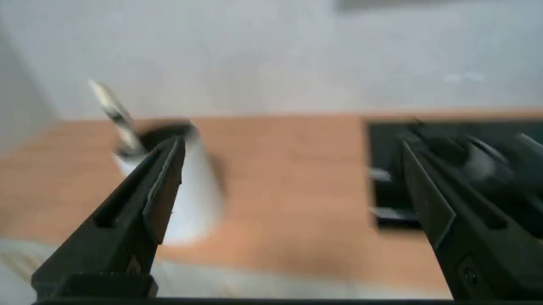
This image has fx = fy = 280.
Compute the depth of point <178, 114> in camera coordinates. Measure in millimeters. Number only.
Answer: 1068
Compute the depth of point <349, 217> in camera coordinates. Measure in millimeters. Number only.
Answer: 551
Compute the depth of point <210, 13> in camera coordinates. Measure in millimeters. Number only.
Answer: 839
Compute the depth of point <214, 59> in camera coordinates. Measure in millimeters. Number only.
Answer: 924
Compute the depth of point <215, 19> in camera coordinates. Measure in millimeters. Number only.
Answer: 844
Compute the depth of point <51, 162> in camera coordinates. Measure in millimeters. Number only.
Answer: 867
